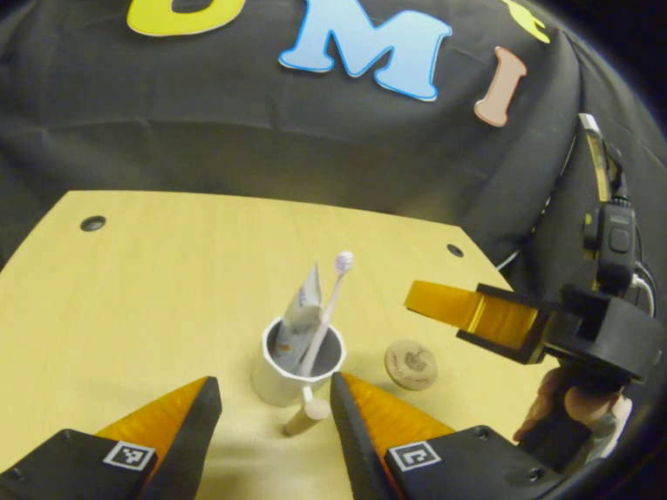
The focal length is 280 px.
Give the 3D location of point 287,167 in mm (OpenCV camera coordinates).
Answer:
(-110, -237, 663)

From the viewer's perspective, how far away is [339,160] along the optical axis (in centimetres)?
68.5

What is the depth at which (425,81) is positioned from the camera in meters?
0.58

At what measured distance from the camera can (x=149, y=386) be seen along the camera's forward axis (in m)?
0.22

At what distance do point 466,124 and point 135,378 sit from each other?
37.72 inches

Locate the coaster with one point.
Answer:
(411,364)

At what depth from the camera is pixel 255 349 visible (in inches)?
12.42

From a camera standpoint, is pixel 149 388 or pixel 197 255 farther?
pixel 197 255

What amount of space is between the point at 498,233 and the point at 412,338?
28.31 inches

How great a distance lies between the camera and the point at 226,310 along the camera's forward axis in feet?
1.14

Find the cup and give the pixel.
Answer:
(296, 363)

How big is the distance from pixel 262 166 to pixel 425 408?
666 millimetres

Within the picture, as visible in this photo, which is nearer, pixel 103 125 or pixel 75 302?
pixel 75 302

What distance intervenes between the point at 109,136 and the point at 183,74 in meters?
0.26

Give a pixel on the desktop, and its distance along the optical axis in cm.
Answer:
(113, 320), 26.0 cm

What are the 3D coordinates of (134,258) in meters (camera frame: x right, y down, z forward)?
(-0.316, 0.012, 0.360)

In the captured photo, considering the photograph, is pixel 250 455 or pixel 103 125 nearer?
pixel 250 455

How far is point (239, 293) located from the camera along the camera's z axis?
0.38m

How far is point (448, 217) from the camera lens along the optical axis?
34.29 inches

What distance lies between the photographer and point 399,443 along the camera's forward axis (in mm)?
77
